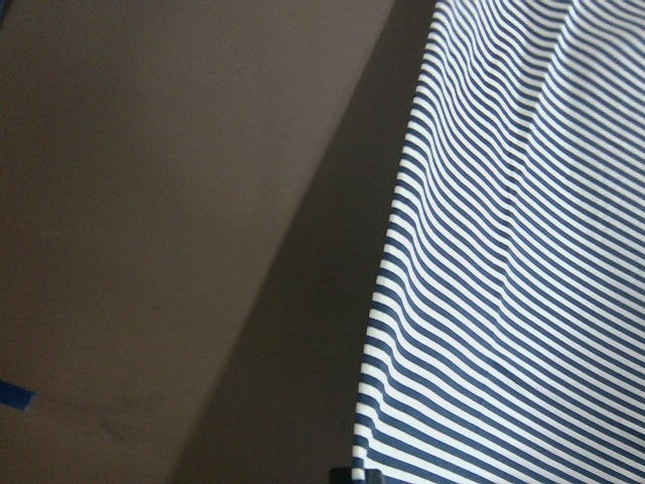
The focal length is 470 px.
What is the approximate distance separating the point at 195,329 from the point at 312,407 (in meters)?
0.071

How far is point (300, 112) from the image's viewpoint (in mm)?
243

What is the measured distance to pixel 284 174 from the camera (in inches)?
9.46

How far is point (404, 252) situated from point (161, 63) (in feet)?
0.506

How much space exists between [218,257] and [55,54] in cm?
12.7

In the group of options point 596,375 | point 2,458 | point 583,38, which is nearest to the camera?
point 2,458

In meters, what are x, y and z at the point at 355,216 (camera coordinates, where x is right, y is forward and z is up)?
(0.017, 0.244, 0.015)

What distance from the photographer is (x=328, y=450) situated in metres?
0.237

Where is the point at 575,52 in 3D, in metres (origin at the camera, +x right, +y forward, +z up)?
(0.142, 0.262, 0.108)

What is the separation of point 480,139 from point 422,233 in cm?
6.4

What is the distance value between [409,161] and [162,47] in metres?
0.138

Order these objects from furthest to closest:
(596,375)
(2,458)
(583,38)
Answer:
1. (583,38)
2. (596,375)
3. (2,458)

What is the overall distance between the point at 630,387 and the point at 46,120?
325 mm

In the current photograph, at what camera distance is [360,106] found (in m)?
0.247

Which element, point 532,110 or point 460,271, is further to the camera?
point 532,110

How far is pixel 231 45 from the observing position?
0.240 metres

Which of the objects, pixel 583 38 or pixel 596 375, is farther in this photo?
pixel 583 38

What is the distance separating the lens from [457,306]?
8.81 inches

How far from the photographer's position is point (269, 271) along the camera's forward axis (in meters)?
0.237

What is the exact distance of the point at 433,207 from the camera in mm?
223

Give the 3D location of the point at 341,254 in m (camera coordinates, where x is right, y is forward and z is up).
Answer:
(0.009, 0.242, -0.005)

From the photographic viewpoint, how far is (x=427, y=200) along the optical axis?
220 mm
